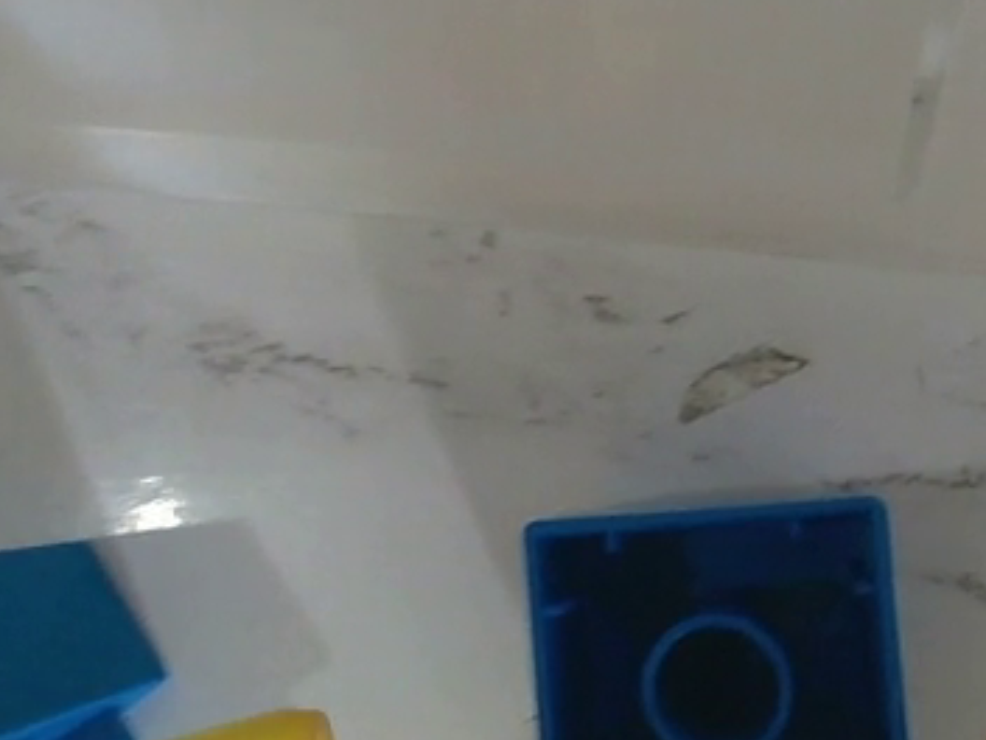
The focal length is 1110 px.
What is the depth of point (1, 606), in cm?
10.7
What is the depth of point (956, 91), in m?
0.08
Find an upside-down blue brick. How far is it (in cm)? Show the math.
Location: (721, 693)
Edge pixels: (540, 708), (900, 684)
Size in the image = √((900 - 540)² + (708 - 684)²) = 361 px
Actual size ≈ 3.1 cm
Depth = focal length × actual size / size in the image = 1110 × 3.1 / 361 = 9.5 cm
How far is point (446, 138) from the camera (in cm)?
8.9
